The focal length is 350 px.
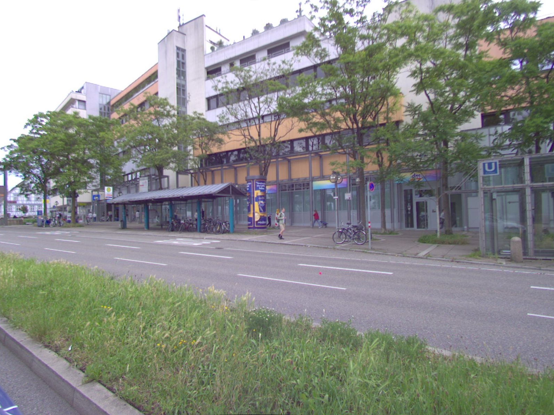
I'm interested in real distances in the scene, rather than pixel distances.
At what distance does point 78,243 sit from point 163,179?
2523cm

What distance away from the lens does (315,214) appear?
3253 cm

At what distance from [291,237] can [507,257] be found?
41.3ft

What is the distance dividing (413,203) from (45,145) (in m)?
36.0

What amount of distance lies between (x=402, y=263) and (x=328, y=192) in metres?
19.7

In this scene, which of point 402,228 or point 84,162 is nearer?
point 402,228

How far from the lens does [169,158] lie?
28.4 metres

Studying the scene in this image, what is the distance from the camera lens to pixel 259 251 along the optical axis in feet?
53.4

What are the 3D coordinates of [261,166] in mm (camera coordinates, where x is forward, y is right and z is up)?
(29298, -1369, 3416)

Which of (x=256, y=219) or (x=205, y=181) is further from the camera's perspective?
(x=205, y=181)

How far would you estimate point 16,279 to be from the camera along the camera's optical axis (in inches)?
222

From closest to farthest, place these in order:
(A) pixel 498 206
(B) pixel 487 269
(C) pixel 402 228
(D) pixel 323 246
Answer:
(B) pixel 487 269
(A) pixel 498 206
(D) pixel 323 246
(C) pixel 402 228

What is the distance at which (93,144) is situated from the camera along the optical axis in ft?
119

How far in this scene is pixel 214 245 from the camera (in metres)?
19.7

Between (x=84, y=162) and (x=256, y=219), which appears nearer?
(x=256, y=219)

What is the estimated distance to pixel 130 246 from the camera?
1853cm

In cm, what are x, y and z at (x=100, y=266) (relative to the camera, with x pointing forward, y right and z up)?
(1011, -530, -173)

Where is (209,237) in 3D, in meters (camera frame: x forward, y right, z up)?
(23.79, -4.69, -2.02)

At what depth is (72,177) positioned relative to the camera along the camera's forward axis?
1449 inches

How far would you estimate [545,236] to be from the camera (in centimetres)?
1635

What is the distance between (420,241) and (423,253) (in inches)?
179

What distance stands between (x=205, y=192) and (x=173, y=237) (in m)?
3.93

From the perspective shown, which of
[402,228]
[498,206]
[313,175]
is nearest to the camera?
[498,206]
